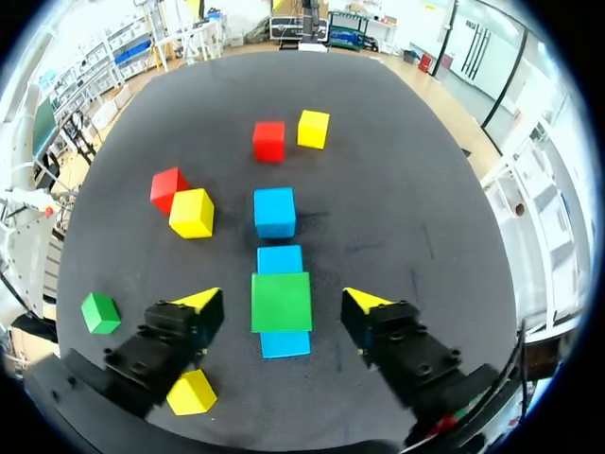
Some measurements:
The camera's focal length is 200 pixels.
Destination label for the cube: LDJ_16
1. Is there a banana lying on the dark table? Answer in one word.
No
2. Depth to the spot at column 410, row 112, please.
I'd say 27.2 cm.
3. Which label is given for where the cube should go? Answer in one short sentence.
The cube should go to LDJ_16.
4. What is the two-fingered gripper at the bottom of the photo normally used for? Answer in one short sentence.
It is used for grasping and moving objects.
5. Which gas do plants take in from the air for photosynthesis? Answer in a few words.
Carbon dioxide
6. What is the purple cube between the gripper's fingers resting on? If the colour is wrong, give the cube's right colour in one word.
Green
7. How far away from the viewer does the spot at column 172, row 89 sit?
The camera is 30.8 cm from the spot at column 172, row 89.
